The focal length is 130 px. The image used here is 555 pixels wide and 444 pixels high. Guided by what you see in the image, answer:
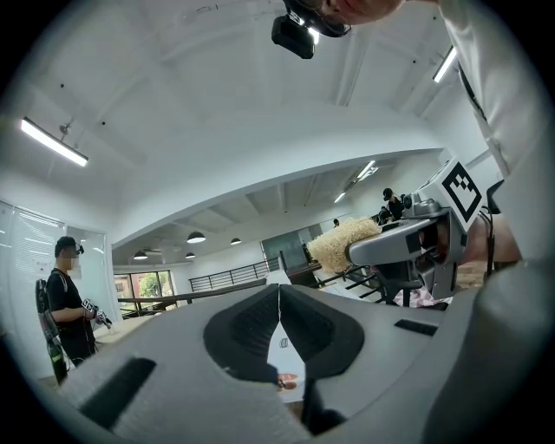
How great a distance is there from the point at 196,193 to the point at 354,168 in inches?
215.49

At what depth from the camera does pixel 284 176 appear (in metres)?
1.672

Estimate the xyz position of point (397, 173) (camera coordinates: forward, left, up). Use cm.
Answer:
(405.4, -479.7, 194.8)

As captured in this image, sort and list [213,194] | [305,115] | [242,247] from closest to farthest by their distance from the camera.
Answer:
[213,194], [305,115], [242,247]

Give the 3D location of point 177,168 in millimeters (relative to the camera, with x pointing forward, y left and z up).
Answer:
(1795, 1694, 880)

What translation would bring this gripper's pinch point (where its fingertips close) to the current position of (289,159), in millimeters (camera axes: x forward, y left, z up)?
(1565, -134, 880)

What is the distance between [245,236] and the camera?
7.159m

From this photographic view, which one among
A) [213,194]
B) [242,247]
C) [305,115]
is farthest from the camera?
[242,247]

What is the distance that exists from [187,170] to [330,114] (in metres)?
2.570

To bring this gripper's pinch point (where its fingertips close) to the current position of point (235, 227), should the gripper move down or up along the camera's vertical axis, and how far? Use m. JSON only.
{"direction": "down", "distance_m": 0.317}

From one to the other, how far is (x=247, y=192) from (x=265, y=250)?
19.117ft

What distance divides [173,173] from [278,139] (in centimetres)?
181.7

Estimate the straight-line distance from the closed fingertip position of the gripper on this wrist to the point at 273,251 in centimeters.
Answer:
731.2

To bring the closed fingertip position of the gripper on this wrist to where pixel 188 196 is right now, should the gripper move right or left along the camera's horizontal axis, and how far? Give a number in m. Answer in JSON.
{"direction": "left", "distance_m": 1.306}

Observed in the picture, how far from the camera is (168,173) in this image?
1.793m

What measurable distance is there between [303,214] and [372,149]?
222.43 inches

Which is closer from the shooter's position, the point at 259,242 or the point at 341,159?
the point at 341,159

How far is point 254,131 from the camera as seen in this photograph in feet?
5.959

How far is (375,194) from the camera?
5.332 metres

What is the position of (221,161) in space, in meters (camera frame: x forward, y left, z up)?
(1.739, 0.834, 0.871)

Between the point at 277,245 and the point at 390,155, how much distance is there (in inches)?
253.09

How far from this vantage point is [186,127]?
186.8 centimetres

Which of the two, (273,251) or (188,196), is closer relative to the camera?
(188,196)

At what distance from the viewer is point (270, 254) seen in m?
7.192

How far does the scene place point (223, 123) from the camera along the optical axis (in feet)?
6.262

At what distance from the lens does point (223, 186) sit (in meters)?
1.655

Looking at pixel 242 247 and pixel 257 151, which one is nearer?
pixel 257 151
